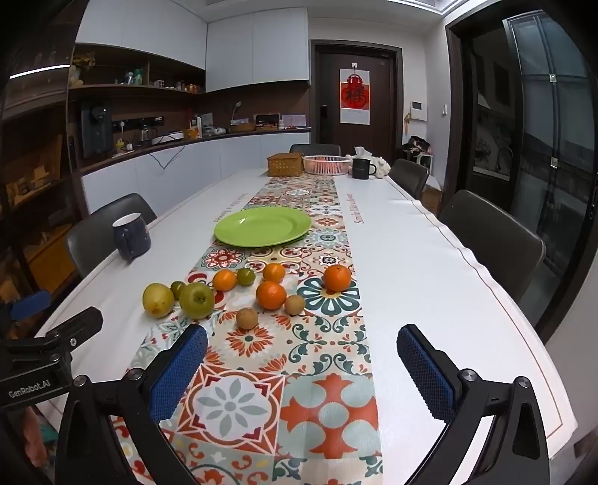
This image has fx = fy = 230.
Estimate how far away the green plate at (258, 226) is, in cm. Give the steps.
Physical size ≈ 21.3 cm
Edge pixels: (214, 229), (310, 224)
Size in the image = √((310 − 214)² + (229 − 224)²) = 96 px
Distance from the camera = focal length × physical size ÷ size in the image = 230 × 21.3 ÷ 96 = 51.0 cm
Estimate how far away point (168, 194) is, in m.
1.295
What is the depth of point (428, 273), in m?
0.364
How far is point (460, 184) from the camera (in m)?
1.612
